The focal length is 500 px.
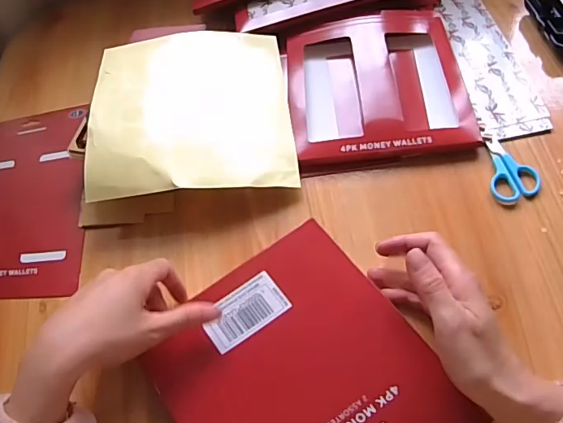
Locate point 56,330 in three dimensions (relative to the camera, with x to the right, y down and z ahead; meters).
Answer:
(-0.152, 0.086, 0.313)

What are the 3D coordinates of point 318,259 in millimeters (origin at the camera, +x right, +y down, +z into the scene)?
(31, 41, 426)

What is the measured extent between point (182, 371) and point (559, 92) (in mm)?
493

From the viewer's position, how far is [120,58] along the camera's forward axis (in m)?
0.54

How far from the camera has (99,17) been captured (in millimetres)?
692

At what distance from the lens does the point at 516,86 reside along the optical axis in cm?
51.6

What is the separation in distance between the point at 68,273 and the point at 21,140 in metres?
0.22

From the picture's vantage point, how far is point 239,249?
465mm

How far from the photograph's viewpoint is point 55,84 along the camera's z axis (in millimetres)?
621

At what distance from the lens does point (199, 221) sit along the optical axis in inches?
19.19

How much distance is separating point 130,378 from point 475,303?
0.930ft

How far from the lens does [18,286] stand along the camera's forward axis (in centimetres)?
46.9

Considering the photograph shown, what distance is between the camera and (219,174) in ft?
1.54

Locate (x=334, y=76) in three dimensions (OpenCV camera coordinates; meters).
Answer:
(0.062, -0.154, 0.556)

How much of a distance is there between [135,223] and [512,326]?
1.212ft

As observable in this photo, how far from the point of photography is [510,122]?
0.49m
